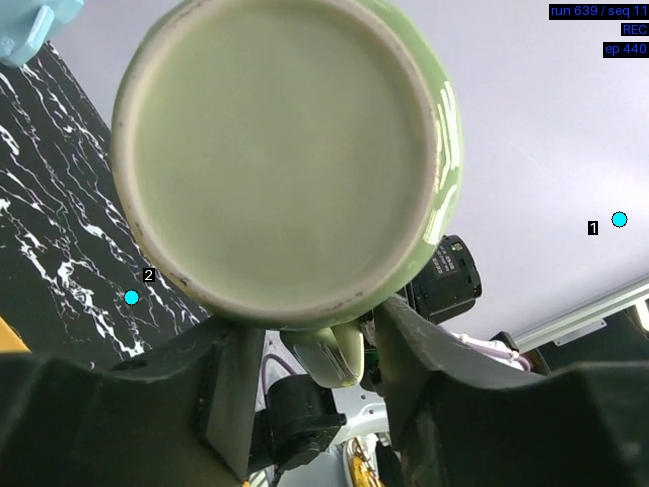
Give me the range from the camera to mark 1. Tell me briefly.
70.3 cm or so.

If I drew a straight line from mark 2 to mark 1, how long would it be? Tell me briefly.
Roughly 80.0 cm in a straight line.

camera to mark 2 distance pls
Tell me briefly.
I'd estimate 45.7 cm.

